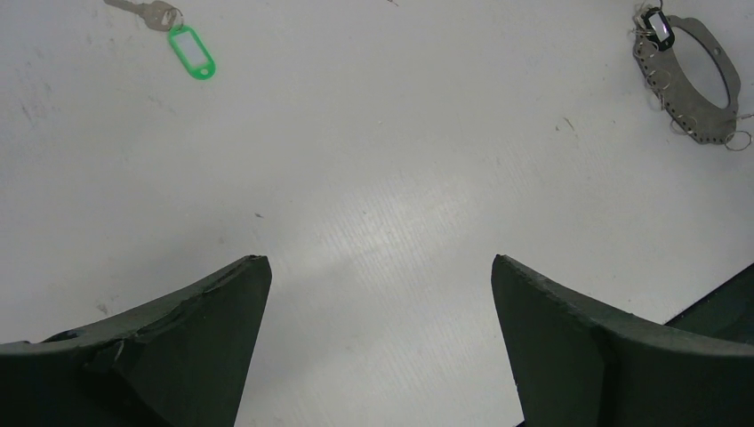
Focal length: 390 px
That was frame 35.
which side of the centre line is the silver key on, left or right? Left
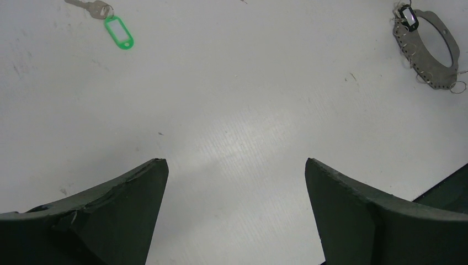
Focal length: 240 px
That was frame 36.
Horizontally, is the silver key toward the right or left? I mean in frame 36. Left
